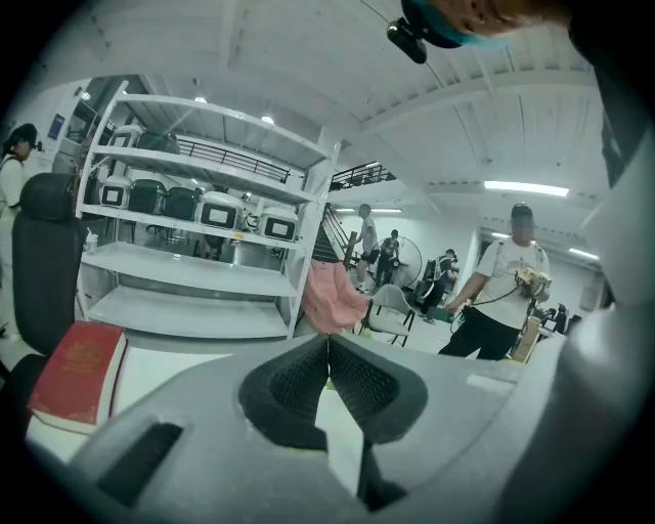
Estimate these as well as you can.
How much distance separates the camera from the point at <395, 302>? About 5.8 ft from the camera.
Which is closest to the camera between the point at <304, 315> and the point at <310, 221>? The point at <310, 221>.
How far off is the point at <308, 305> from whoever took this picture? Roughly 5.4 ft from the viewpoint.
